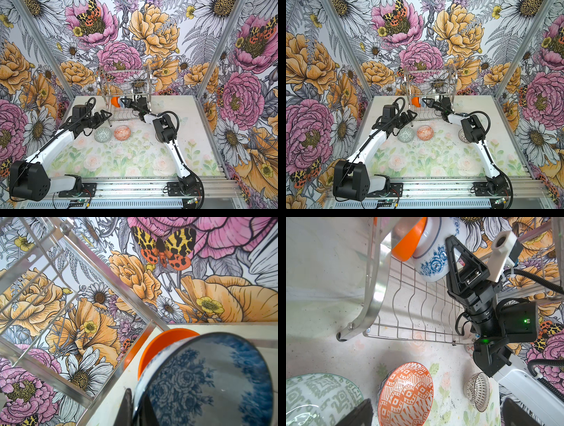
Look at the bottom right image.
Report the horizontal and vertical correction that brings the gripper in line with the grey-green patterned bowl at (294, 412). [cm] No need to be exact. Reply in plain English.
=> The lateral and vertical move bringing the gripper in line with the grey-green patterned bowl at (294, 412) is 18 cm left and 7 cm down.
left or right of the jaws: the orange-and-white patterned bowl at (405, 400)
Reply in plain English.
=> In the photo, the orange-and-white patterned bowl at (405, 400) is found to the left of the gripper.
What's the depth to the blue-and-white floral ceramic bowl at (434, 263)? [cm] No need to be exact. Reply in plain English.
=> The blue-and-white floral ceramic bowl at (434, 263) sits 22 cm from the camera.
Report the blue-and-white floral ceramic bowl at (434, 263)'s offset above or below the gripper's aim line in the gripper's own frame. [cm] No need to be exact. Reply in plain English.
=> Viewed through the wrist-mounted camera, the blue-and-white floral ceramic bowl at (434, 263) is displaced vertically from the gripper's boresight by 8 cm up.
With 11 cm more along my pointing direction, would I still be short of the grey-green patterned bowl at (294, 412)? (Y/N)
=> N
